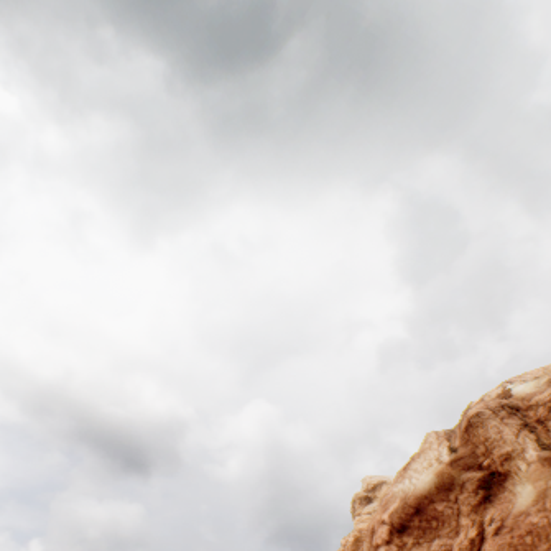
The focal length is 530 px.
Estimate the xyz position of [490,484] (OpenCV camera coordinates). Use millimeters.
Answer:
(6819, 6899, 16996)

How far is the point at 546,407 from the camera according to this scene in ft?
55.3

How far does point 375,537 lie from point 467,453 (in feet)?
14.9

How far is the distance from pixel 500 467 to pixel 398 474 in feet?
19.1

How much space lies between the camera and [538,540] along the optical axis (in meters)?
15.1

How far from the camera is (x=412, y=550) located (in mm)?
17477

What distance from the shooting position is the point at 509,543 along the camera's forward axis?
1556 centimetres

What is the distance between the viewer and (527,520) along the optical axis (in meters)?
15.6

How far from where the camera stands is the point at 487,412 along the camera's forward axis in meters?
17.8

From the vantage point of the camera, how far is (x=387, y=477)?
76.1m

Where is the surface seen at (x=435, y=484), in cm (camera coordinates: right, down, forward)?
(543, 740, 1804)

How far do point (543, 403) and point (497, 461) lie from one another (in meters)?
2.23

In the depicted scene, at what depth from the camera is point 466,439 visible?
1789 centimetres

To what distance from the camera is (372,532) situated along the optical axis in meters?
18.7

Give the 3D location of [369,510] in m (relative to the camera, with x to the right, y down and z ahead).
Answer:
(12.26, 31.81, 67.55)
